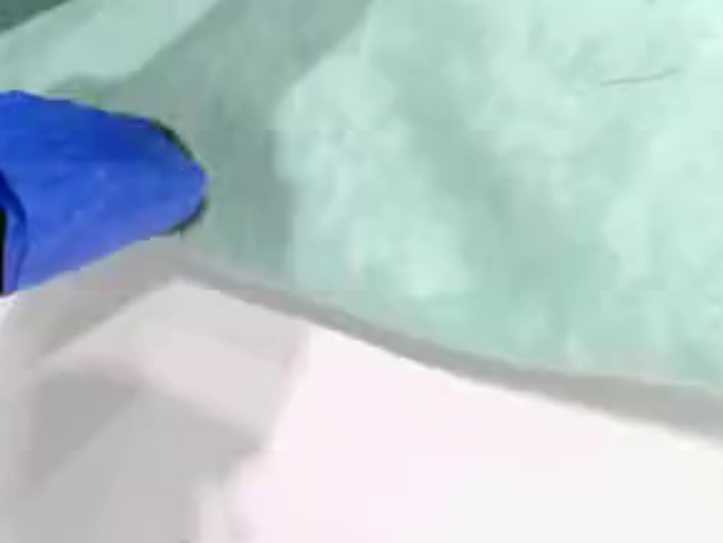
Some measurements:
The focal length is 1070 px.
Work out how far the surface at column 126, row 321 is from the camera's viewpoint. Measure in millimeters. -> 166 mm or so.
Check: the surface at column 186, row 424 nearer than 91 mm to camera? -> No
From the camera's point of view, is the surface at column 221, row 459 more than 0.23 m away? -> No
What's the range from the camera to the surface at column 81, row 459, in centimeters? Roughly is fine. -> Roughly 16 cm.
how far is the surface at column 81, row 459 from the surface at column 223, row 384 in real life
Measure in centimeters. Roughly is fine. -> It comes to 3 cm.
